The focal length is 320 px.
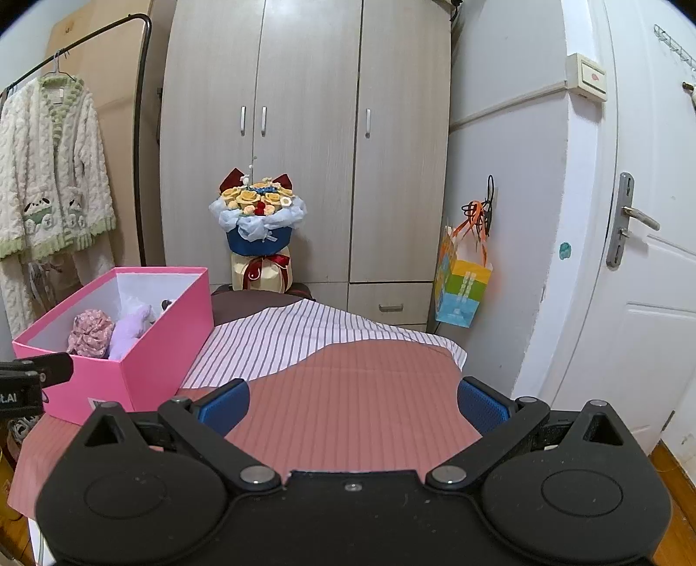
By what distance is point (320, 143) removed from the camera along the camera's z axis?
1.00 meters

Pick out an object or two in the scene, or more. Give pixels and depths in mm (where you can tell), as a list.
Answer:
- colourful gift bag (463,287): 824 mm
- pink striped bedspread (348,414): 377 mm
- door (644,261)
- scrunchie (91,332): 353 mm

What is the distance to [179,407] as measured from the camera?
8.1 cm

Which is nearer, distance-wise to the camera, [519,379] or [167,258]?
[519,379]

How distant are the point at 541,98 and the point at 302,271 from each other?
96.0 centimetres

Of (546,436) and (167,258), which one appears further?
(167,258)

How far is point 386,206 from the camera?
1135mm

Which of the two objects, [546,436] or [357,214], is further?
[357,214]

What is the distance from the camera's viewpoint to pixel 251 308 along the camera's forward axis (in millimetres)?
633

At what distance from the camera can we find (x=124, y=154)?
0.95 m

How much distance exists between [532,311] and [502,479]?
705 millimetres

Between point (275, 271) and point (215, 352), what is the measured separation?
509mm

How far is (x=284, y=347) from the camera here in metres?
0.50

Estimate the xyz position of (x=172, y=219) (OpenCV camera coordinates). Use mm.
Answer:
(-649, -317, 1016)

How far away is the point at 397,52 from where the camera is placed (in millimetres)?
894

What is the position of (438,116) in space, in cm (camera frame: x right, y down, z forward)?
(32.2, -70.4, 101.8)

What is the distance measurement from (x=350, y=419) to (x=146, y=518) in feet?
1.14

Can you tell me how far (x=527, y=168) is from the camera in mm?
643
